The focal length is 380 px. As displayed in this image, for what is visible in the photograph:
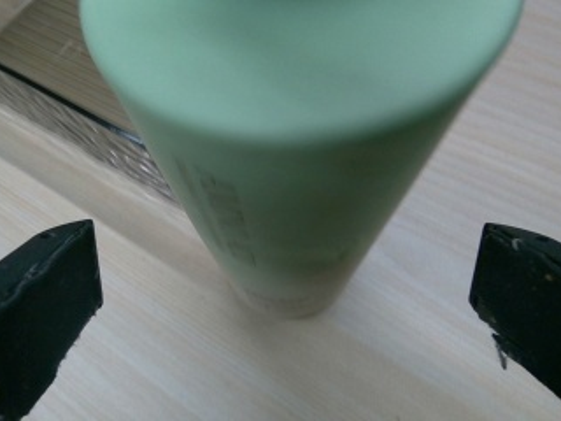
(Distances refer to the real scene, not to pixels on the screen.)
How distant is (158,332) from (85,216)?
9.6 cm

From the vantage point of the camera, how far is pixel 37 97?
21.0cm

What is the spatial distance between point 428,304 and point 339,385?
68 millimetres

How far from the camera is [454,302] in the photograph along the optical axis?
225 mm

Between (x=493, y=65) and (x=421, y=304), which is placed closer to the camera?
(x=421, y=304)

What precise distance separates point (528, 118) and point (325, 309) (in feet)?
0.64

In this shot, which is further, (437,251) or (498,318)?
(437,251)

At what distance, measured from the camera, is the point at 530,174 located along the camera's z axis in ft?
0.84

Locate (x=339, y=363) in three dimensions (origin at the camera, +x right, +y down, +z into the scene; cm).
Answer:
(3.2, 8.4, 21.2)

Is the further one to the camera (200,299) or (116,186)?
(116,186)

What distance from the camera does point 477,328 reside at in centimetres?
21.9

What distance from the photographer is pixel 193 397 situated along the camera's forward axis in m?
0.20

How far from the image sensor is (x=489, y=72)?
290mm

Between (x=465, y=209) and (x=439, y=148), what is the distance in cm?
4.6

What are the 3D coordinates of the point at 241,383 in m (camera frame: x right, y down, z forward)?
(-0.022, 0.095, 0.207)

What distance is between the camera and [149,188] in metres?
0.26

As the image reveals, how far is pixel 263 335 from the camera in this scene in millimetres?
217
